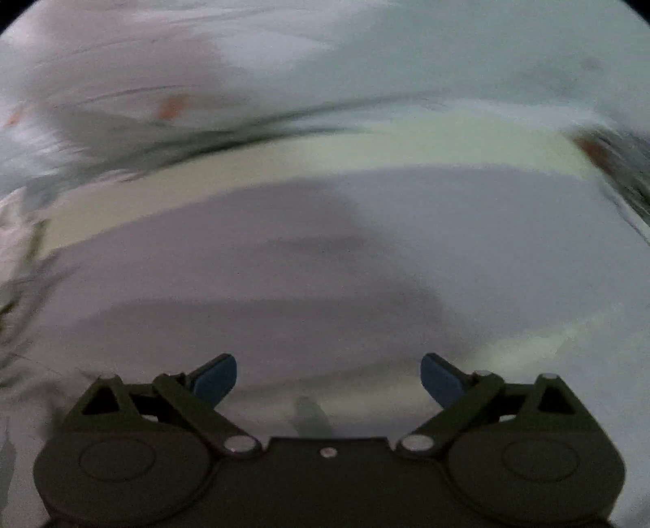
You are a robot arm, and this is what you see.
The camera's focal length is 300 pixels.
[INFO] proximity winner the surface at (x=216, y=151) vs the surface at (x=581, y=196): the surface at (x=581, y=196)
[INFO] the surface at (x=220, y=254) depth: 0.287 metres
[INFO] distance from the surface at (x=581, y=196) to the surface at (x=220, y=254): 0.462 metres
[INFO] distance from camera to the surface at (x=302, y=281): 0.250 metres
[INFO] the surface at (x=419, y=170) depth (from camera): 0.346 metres
